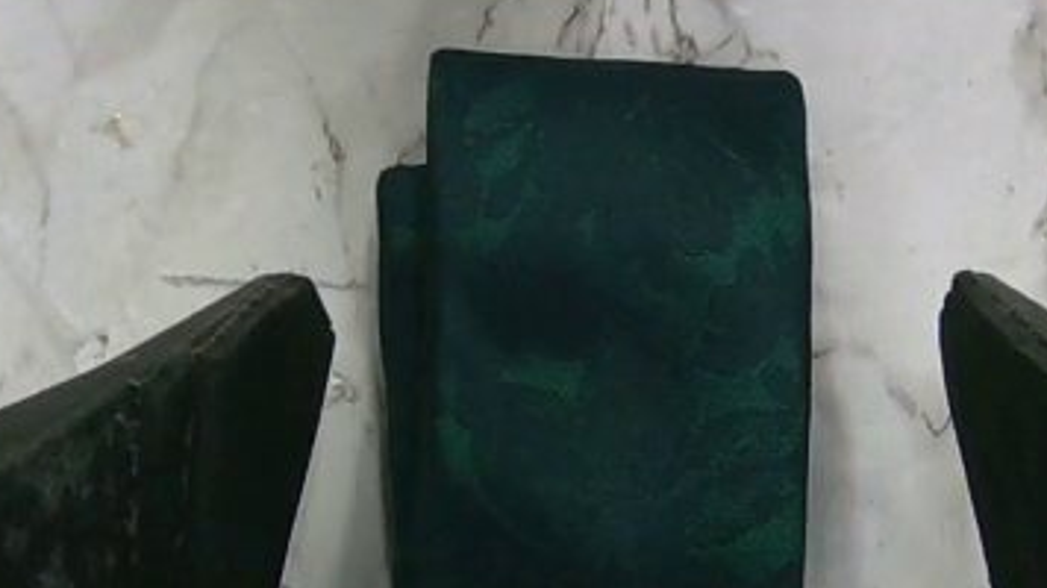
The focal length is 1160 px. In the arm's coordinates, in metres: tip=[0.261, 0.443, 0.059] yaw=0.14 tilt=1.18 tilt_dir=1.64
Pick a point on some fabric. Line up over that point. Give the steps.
Fabric: pixel (598, 233)
Where the gripper would land: (625, 306)
Offset right in the image: about -0.004 m
Offset up in the image: about 0.009 m
Image right, in the arm's axes = (cos(yaw), sin(yaw)) = (cos(0.14), sin(0.14)) = (0.990, 0.140)
Image up, in the arm's axes = (-sin(yaw), cos(yaw)) = (-0.140, 0.990)
Move = offset right * image right + offset up * image up = -0.004 * (0.990, 0.140) + 0.009 * (-0.140, 0.990) = (-0.005, 0.008) m
New position = tip + move = (0.261, 0.443) + (-0.005, 0.008) = (0.256, 0.451) m
Length of the move = sqrt((-0.005)^2 + 0.008^2) = 0.009 m
Lined up already (within 0.02 m)? 0.009 < 0.02, so yes
